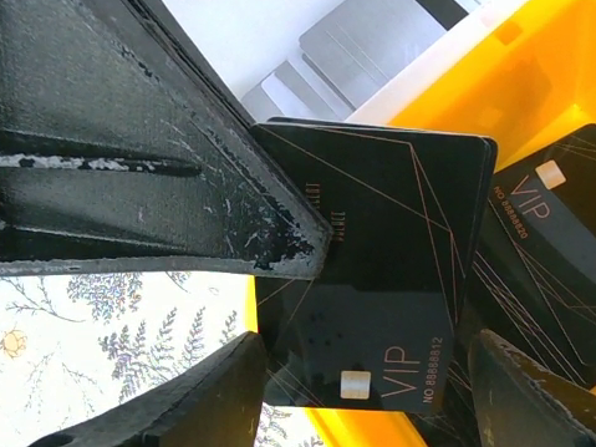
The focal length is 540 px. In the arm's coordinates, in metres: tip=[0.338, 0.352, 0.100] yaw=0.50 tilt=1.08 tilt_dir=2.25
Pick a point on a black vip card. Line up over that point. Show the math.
Black vip card: pixel (355, 325)
Spot straight below the gripper: (366, 342)
Offset right in the picture ≈ -0.001 m
Offset up in the picture ≈ 0.004 m
Picture right, in the arm's axes = (cos(yaw), sin(yaw)) = (cos(0.50), sin(0.50)) = (0.878, 0.479)
Picture up, in the arm's axes = (-sin(yaw), cos(yaw)) = (-0.479, 0.878)
Move = offset right * picture right + offset up * picture up = -0.001 * (0.878, 0.479) + 0.004 * (-0.479, 0.878) = (-0.003, 0.003) m
Goal = tip + move = (0.338, 0.352) + (-0.003, 0.003) = (0.335, 0.355) m
Distance to move = sqrt((-0.003)^2 + 0.003^2) = 0.004 m
Already lined up (within 0.02 m)? 0.004 < 0.02, so yes
